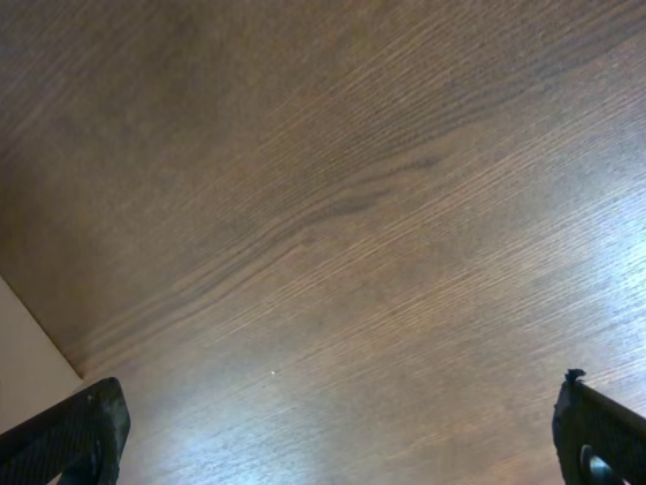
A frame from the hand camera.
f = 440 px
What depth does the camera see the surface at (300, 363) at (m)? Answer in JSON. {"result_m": 0.330}
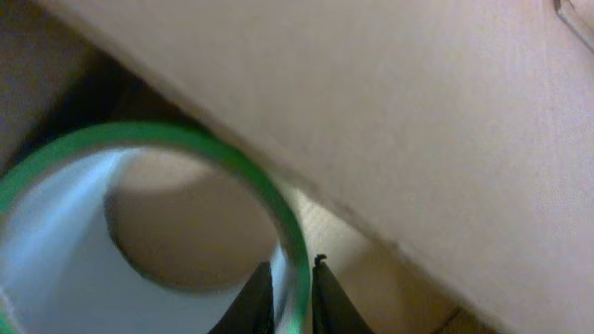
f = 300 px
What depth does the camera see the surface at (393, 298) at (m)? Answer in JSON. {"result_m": 0.149}
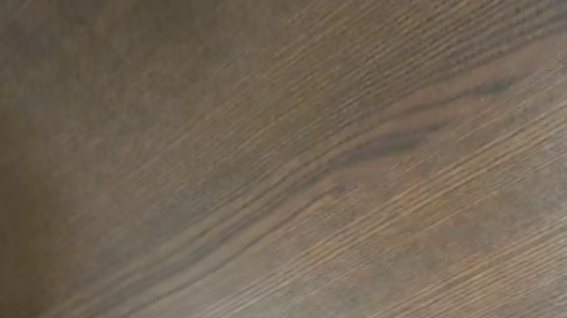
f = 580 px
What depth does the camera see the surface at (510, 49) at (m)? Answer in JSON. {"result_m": 0.250}
